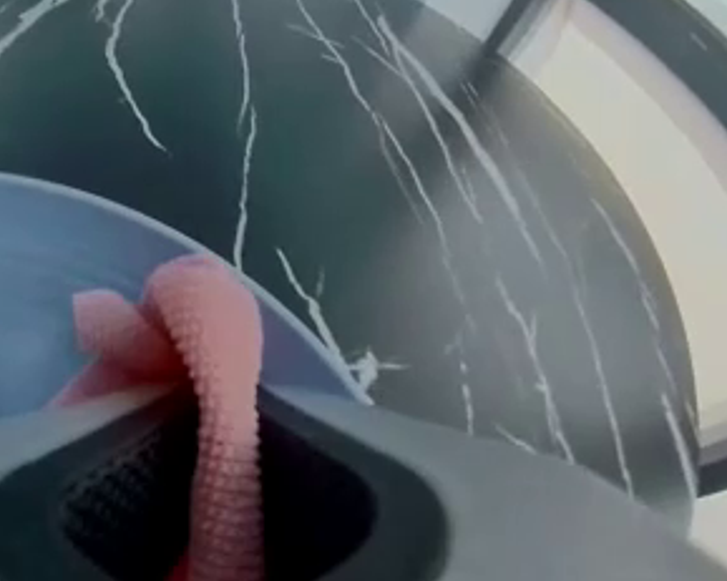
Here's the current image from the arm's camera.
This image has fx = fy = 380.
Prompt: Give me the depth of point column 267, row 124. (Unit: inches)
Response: 7.4 in, roughly.

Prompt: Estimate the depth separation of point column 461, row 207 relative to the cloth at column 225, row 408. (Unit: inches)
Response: 6.0 in more distance.

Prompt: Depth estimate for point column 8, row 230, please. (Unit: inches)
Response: 3.0 in, roughly.

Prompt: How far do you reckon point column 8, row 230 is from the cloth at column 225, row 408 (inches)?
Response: Around 3.2 in.

